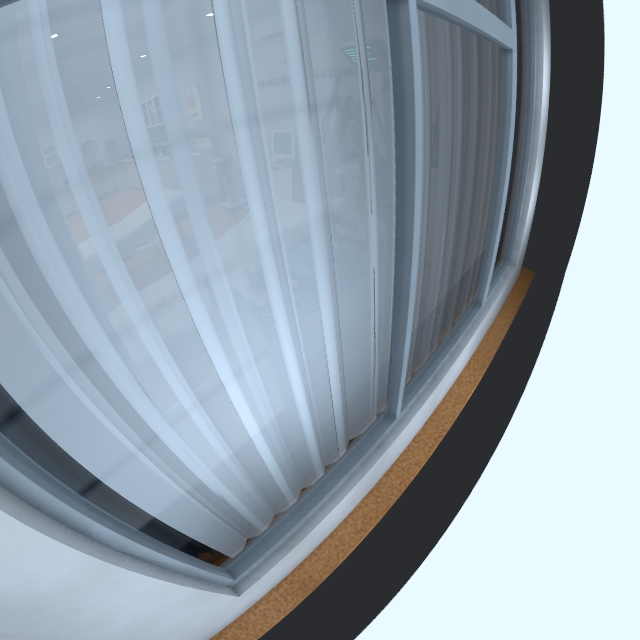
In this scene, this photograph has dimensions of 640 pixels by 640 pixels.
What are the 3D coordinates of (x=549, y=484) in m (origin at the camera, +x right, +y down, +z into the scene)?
(0.311, 0.223, 0.333)

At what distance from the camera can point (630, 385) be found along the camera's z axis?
219 mm

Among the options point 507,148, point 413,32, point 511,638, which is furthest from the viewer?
point 507,148

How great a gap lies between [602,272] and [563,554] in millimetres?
742

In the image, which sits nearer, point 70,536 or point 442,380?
point 70,536

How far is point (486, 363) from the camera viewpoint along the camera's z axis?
6.665ft

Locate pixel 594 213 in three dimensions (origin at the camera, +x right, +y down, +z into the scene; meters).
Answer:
(1.438, -0.558, 1.248)

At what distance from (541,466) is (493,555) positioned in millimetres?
173

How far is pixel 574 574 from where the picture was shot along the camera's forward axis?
131 millimetres

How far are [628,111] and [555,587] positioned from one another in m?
1.121

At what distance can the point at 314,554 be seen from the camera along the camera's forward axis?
1276 mm

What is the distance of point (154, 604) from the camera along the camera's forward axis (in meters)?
0.547

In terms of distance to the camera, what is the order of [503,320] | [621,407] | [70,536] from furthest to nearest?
[503,320] → [70,536] → [621,407]

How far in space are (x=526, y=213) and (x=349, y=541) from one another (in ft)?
7.946

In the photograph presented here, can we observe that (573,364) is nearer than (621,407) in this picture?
No

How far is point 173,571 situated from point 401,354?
3.344ft

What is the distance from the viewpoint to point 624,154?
554mm

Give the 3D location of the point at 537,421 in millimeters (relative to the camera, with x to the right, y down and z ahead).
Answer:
(606, 283, 753)

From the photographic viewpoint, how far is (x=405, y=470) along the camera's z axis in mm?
1564

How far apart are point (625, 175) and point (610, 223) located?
17.2 centimetres

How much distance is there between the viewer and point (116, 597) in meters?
0.438

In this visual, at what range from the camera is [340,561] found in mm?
1238

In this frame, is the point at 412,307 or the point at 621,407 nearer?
the point at 621,407
